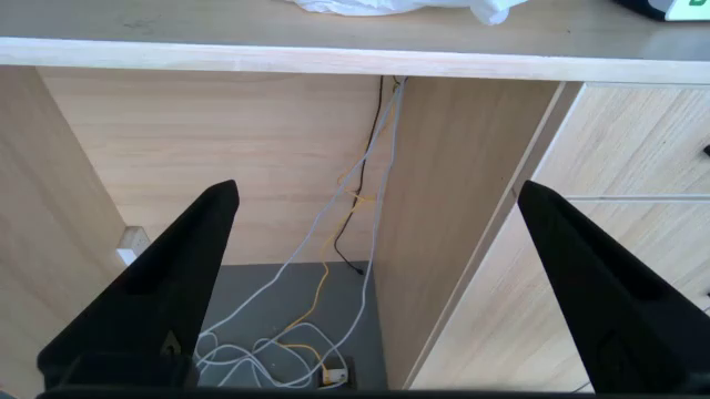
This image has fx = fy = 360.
**Question:** How far into the scene is the spot at (540, 309), counting from the camera? Tell me briefly.
**Answer:** The depth is 56.4cm.

**Question:** Could you estimate how far the spot at (549, 118) is from the camera? Tell me briefly.
**Answer:** Roughly 32.5cm.

**Question:** Estimate how far from the lens the spot at (547, 78) is. Tell me briefly.
**Answer:** Depth: 28.9cm.

**Question:** Checking: how far is the spot at (91, 29) from my camera right now? Tell me briefly.
**Answer:** Maybe 25.3cm.

**Question:** What's the z-distance of the spot at (302, 330) from the camera? Tell me briefly.
**Answer:** Estimated at 106.9cm.

**Question:** Need depth of the spot at (243, 254) from the camera. Tell me briefly.
**Answer:** 116.1cm.

